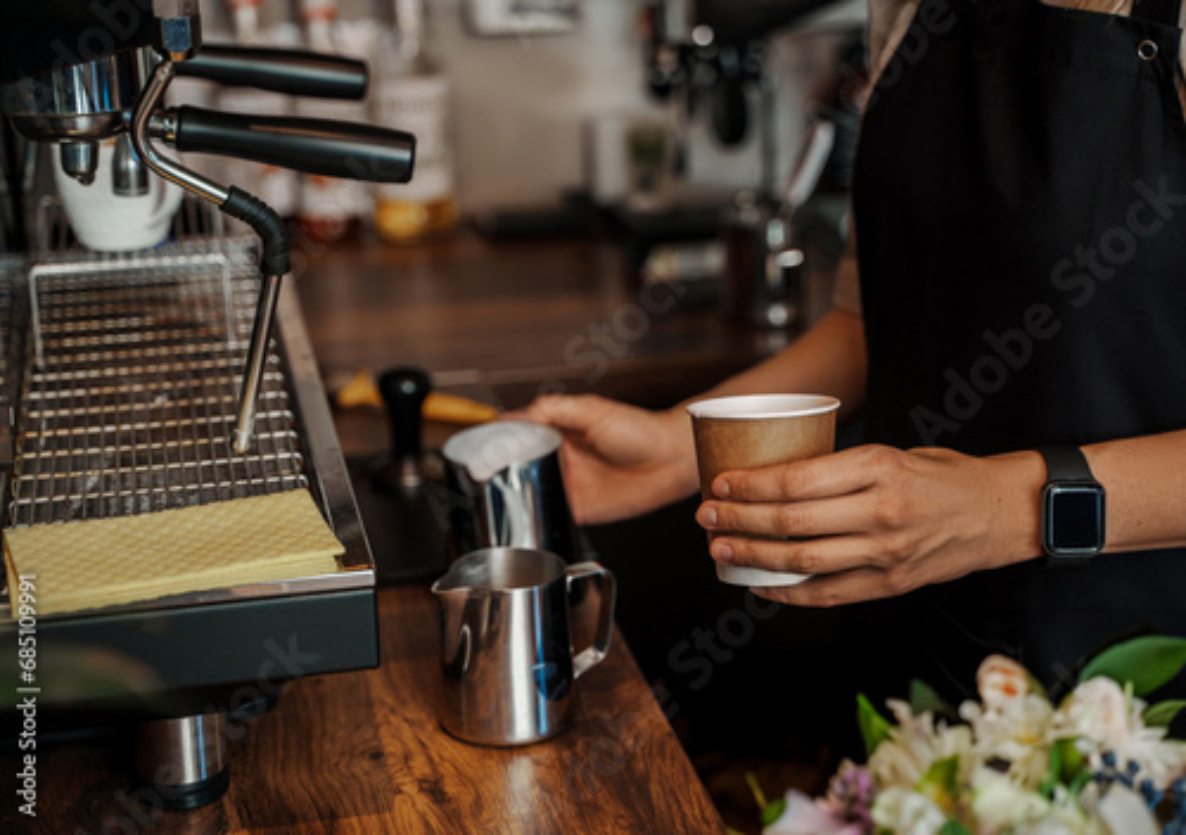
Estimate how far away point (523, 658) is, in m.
1.014
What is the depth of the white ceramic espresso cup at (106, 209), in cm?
124.6
